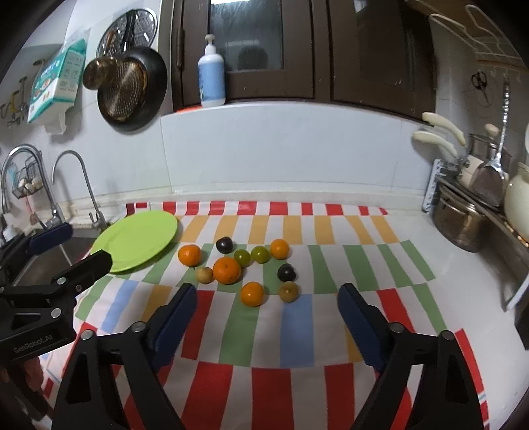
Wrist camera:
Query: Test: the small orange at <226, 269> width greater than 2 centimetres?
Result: Yes.
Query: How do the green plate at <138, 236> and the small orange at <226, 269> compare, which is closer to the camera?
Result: The small orange.
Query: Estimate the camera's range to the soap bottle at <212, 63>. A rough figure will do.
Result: 33 centimetres.
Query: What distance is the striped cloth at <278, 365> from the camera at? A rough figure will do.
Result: 19 centimetres.
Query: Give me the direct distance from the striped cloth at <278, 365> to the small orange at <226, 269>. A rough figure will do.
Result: 15 centimetres.
